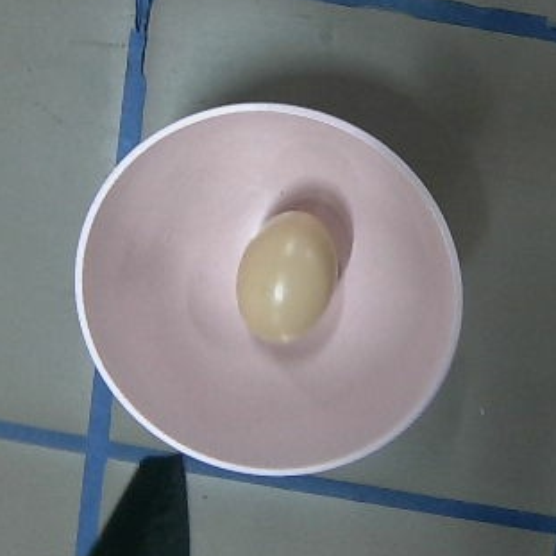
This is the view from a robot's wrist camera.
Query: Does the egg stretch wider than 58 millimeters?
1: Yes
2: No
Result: 2
